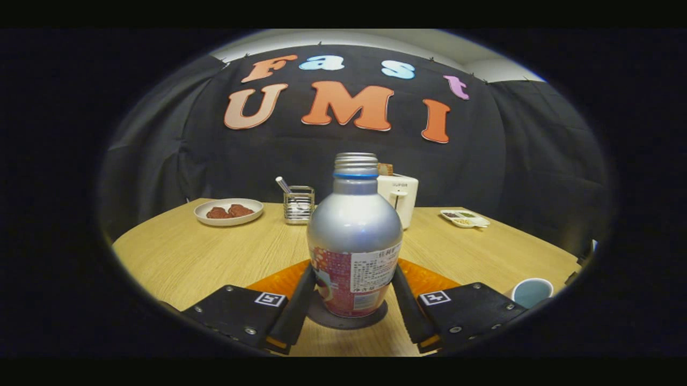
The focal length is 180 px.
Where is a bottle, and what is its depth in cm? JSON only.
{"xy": [354, 225], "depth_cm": 9.7}
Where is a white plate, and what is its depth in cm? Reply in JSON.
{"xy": [478, 221], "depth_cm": 46.4}
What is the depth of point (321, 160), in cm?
68.8
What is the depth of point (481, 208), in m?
0.768
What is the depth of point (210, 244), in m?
0.256
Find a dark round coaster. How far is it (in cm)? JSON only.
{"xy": [320, 315], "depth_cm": 14.1}
